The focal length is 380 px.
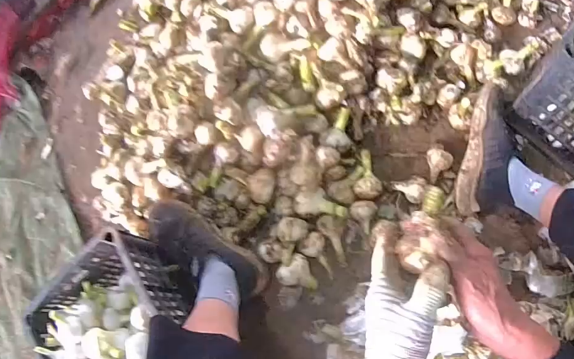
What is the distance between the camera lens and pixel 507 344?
0.275m

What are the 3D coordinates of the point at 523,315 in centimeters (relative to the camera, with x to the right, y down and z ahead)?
(21.1, 12.4, 27.8)

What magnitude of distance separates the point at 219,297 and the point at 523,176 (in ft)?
1.805

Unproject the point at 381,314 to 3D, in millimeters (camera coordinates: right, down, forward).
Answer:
(79, 118, 308)

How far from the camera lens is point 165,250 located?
0.688 m

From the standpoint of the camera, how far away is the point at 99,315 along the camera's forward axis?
56.1 cm

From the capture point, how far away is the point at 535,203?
515 millimetres

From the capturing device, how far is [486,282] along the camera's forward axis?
0.294m

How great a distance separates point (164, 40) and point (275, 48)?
0.331 meters

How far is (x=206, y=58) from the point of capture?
2.278ft

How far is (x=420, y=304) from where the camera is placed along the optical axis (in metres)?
0.288

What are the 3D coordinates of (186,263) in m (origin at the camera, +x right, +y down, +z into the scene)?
(-0.190, 0.147, 0.668)

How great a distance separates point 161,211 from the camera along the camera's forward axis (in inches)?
26.55

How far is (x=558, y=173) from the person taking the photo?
627 millimetres
